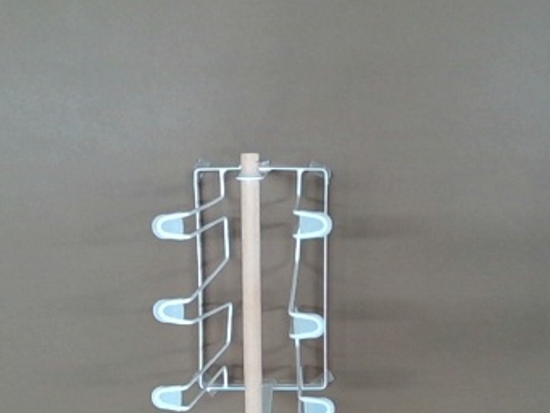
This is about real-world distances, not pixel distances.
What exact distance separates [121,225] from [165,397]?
0.21m

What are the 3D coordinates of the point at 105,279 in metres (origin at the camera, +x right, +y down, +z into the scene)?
(-0.176, 0.077, 0.647)

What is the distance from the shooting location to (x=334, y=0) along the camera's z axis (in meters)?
0.62

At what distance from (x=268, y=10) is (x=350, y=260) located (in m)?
0.26

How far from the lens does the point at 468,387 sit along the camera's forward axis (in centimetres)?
64.2

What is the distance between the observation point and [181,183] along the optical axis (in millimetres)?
637

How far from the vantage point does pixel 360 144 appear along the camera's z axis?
2.060 feet

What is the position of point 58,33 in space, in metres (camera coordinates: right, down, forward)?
(-0.212, -0.169, 0.630)

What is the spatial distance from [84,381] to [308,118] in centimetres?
36.2

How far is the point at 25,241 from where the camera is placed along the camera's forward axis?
0.65m

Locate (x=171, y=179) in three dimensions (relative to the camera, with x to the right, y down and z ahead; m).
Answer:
(-0.104, -0.026, 0.637)

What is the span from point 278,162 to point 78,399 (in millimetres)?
330

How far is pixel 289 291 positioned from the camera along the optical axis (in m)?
0.64

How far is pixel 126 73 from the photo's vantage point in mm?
631

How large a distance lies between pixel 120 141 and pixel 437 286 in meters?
0.35

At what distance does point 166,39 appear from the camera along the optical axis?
627 millimetres

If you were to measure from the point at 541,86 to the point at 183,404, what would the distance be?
0.45 m

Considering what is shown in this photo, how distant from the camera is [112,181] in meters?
0.64
